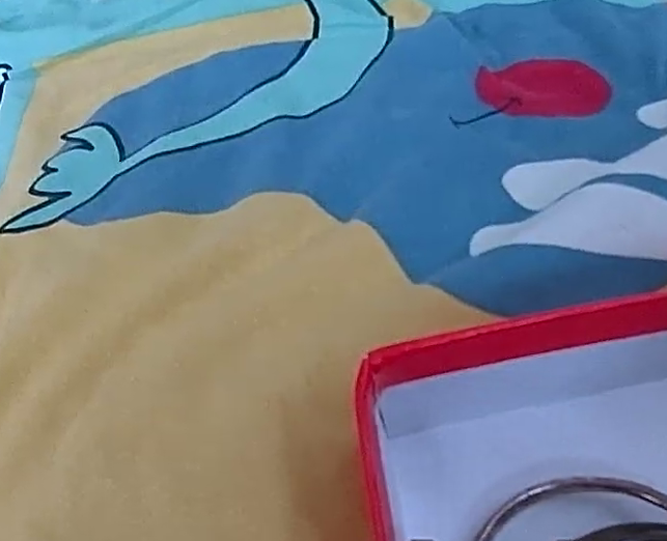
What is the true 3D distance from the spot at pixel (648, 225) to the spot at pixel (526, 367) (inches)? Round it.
3 inches
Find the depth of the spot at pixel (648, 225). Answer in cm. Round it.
19 centimeters
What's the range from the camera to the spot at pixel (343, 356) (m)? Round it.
0.18 meters
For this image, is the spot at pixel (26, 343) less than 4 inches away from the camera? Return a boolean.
false
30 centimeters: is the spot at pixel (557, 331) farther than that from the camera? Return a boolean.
false
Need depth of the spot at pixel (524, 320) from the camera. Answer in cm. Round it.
14 centimeters
